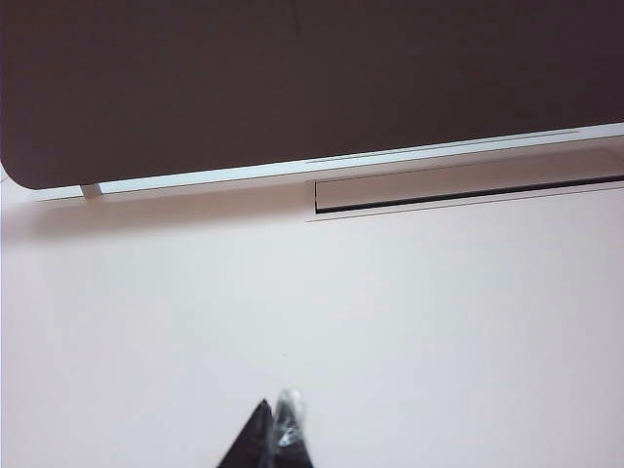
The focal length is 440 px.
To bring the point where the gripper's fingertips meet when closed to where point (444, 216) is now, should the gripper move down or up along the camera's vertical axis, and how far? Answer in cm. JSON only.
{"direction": "up", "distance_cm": 5.4}

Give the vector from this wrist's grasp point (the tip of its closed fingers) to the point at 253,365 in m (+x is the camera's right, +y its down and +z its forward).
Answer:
(-0.037, 0.057, 0.221)

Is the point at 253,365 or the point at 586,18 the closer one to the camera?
the point at 253,365

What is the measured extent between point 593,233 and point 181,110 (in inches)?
18.90

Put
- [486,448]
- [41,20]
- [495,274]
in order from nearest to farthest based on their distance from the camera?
[486,448]
[495,274]
[41,20]

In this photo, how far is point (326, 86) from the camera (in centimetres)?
55.2

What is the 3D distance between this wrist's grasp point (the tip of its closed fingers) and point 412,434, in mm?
189

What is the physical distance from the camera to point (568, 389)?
0.884 ft

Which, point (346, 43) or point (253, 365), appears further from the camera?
point (346, 43)

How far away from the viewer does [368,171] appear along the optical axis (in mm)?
610

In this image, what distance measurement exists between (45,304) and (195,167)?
260 mm

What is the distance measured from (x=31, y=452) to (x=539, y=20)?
24.69 inches

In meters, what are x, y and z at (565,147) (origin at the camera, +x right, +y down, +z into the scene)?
(0.333, -0.114, 0.599)

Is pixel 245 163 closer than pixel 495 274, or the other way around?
pixel 495 274

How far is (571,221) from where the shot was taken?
0.435 metres

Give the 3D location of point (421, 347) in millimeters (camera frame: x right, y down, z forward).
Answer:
(73, 81, 313)

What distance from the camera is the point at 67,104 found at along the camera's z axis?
56.0 cm

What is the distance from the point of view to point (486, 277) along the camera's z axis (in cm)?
37.5

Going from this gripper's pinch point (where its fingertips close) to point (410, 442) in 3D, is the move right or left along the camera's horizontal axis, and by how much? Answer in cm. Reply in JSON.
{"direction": "right", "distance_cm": 6.2}

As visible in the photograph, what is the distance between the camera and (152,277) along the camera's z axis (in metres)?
0.434

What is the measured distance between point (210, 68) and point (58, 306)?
317mm

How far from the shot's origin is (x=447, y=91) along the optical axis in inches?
21.90

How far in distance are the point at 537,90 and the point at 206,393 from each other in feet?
1.701

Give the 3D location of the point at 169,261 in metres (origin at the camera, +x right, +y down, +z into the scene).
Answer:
(-0.153, 0.030, 0.457)

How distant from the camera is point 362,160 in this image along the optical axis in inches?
25.24

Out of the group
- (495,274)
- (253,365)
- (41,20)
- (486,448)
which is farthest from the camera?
(41,20)

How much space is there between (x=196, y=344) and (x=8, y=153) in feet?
1.476
